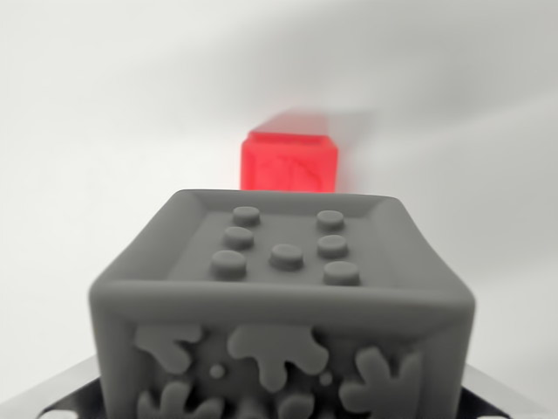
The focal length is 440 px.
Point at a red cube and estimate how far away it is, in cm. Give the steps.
Location: (280, 161)
Opposite edges: (241, 160), (336, 163)
Span in the image = sqrt((336 - 241)^2 + (163 - 160)^2) = 95 px
Physical span: about 5.2 cm
Depth = focal length * physical span / span in the image = 440 * 5.2 / 95 = 24.1 cm
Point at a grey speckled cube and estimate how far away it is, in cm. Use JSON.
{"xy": [253, 305], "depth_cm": 6.9}
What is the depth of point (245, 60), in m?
0.278
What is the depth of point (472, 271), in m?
0.316
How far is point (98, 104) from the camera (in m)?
0.287
